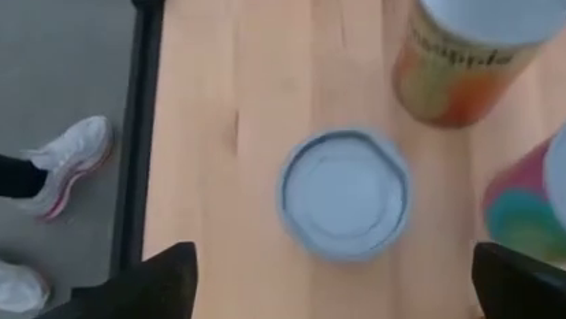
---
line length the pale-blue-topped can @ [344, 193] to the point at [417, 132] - 3.3 in.
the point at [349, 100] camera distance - 10.8 in.
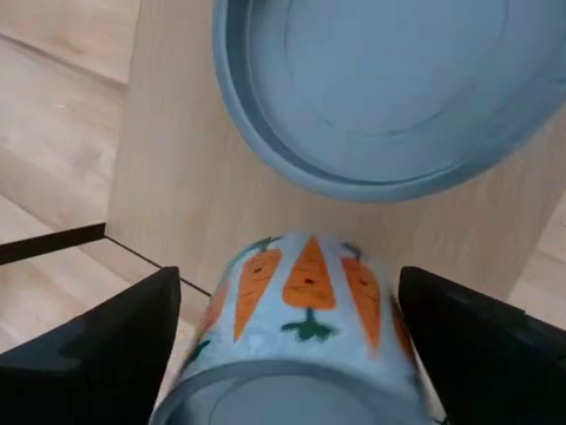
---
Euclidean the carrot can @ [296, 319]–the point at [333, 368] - 0.5 in.
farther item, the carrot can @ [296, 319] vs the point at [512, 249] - The point at [512, 249].
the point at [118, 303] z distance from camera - 3.1 in.
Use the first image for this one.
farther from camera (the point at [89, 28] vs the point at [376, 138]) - The point at [89, 28].
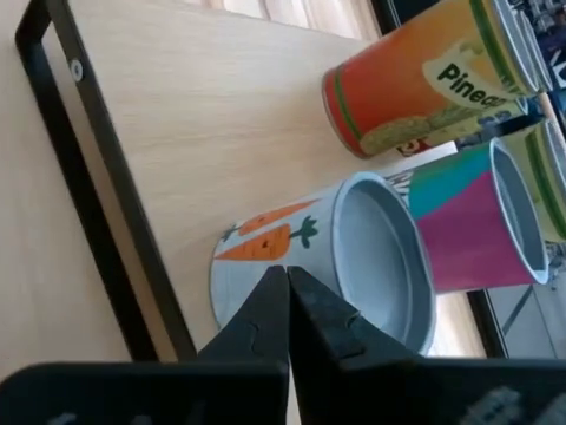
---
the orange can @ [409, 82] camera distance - 8.6 in.
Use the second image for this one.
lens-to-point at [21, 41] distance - 11.6 in.
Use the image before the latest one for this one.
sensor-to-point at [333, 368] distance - 2.6 in.
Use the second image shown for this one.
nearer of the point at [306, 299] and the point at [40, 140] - The point at [306, 299].
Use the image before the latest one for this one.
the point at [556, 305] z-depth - 6.7 in.
